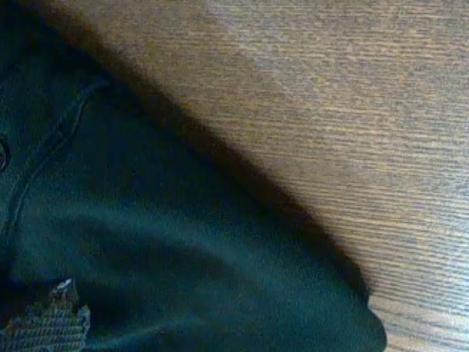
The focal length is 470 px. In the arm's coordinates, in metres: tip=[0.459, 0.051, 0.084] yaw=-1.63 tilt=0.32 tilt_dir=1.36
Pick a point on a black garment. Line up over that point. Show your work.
Black garment: at (25, 188)
Going straight down, the gripper lands at: (374, 141)
Gap right in the picture: about -0.120 m
Gap up in the picture: about -0.014 m
Picture right, in the arm's axes = (cos(yaw), sin(yaw)) = (cos(-1.63), sin(-1.63)) = (-0.059, -0.998)
Picture up, in the arm's axes = (-sin(yaw), cos(yaw)) = (0.998, -0.059)
Move = gap right * picture right + gap up * picture up = -0.120 * (-0.059, -0.998) + (-0.014) * (0.998, -0.059) = (-0.007, 0.121) m
Target = tip + move = (0.459, 0.051) + (-0.007, 0.121) = (0.452, 0.172) m
Length of the move = sqrt((-0.007)^2 + 0.121^2) = 0.121 m
Lined up before the move (within 0.02 m)? 0.121 >= 0.02, so no
